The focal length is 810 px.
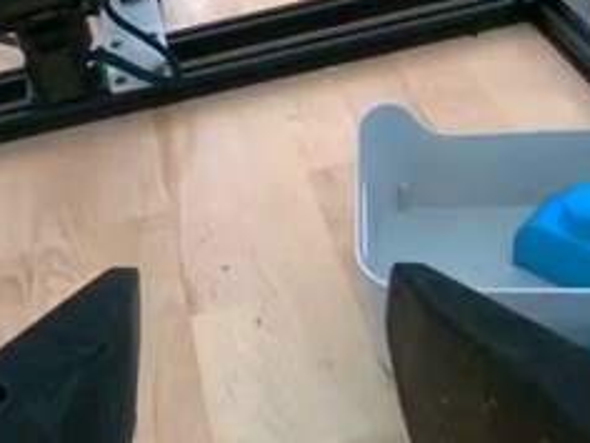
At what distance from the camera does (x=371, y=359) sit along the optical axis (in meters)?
0.437

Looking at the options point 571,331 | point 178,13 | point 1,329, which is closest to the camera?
point 571,331

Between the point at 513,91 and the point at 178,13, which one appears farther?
the point at 178,13

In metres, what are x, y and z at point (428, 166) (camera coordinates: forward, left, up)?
(0.486, -0.075, 0.033)

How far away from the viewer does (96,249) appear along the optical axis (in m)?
0.511

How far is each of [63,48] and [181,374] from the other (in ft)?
0.901

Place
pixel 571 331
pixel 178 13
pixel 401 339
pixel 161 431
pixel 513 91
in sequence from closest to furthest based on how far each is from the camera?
pixel 401 339 < pixel 571 331 < pixel 161 431 < pixel 513 91 < pixel 178 13

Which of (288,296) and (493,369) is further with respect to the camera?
(288,296)

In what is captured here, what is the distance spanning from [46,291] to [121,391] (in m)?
0.422

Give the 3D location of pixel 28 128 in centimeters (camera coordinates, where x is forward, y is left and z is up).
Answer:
(60.0, 20.7, 7.1)

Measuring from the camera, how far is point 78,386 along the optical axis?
7.0 cm

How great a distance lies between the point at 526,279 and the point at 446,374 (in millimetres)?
390

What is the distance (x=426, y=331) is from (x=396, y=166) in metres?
0.395

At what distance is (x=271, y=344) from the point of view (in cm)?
44.9

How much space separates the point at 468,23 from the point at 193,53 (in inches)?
8.48

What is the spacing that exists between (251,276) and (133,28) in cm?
25.8

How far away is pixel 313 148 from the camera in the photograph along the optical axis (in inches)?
22.07

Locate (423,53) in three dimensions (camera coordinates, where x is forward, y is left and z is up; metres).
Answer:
(0.631, -0.096, 0.130)

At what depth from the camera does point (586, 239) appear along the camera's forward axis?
1.412 feet

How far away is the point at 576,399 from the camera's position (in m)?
0.072

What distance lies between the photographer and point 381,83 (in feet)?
1.994

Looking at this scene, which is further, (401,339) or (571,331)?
(571,331)

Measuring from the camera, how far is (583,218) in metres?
0.427
